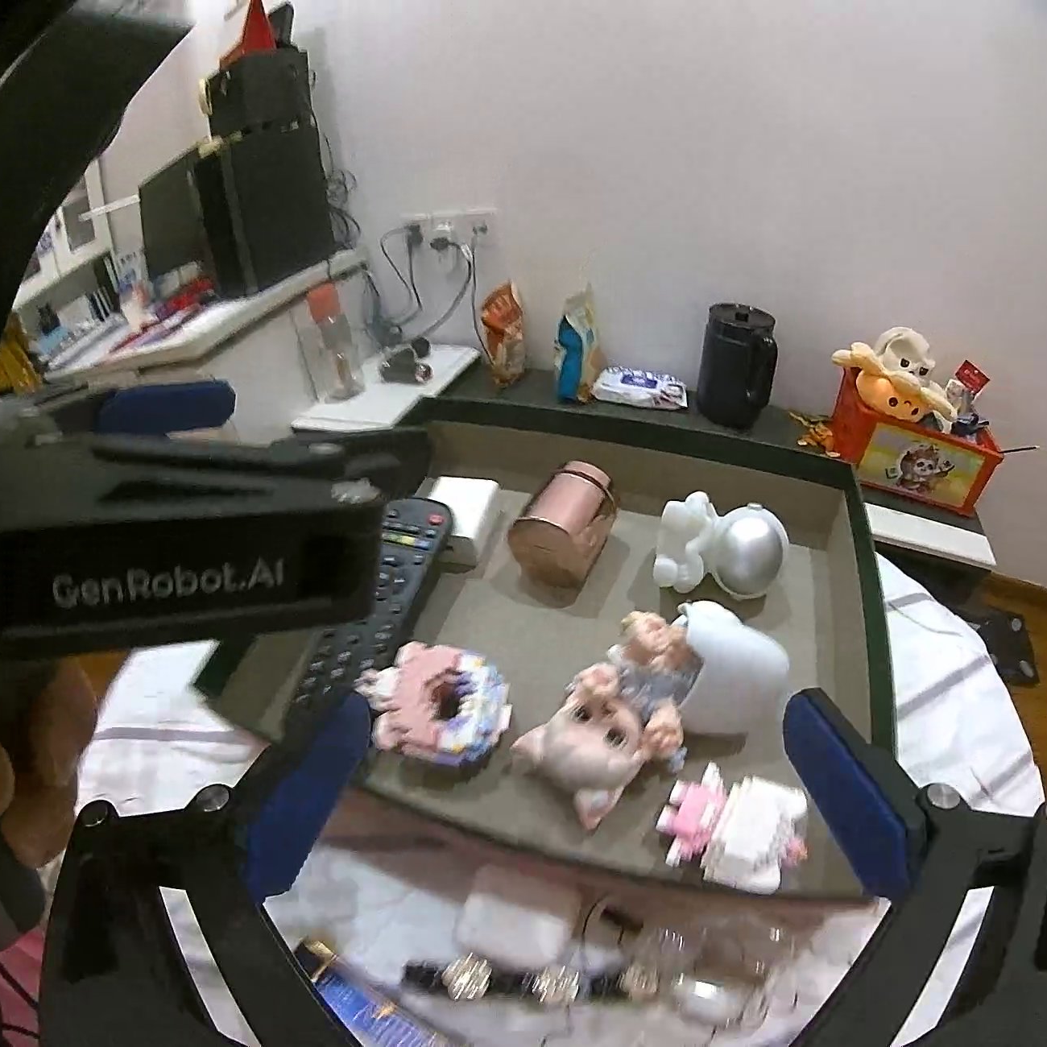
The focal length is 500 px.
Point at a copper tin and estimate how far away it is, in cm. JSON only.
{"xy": [563, 532], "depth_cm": 24.0}
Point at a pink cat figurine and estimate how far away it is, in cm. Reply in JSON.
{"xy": [587, 746], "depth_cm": 17.2}
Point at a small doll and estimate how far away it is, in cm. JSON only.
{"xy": [651, 653], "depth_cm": 17.9}
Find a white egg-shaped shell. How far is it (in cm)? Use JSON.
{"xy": [732, 669], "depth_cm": 17.9}
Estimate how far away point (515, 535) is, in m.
0.254
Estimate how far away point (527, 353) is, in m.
1.101
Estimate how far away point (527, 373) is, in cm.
109.6
